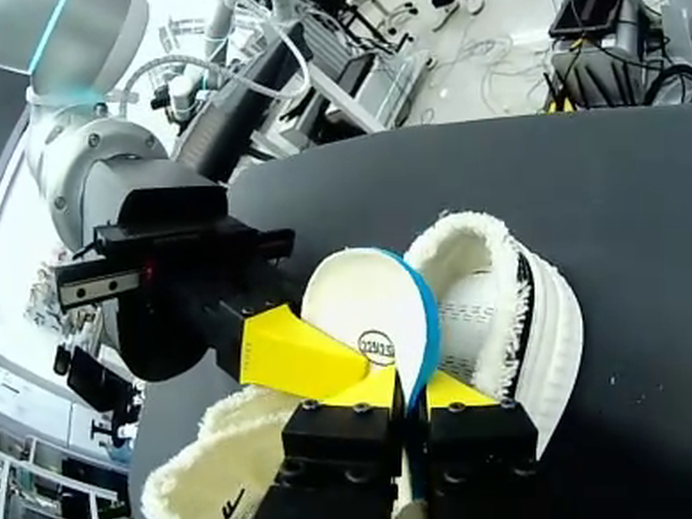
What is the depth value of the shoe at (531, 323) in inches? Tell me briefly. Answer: Looks like 4.4 in.
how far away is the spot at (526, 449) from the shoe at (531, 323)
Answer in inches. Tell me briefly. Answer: ~2.0 in
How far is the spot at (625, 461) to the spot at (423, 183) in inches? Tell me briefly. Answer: Around 7.7 in.
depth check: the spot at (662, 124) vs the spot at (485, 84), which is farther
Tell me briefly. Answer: Probably the spot at (485, 84).
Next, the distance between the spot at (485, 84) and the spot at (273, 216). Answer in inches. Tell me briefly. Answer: Around 56.5 in.
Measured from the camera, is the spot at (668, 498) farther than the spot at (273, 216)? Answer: No
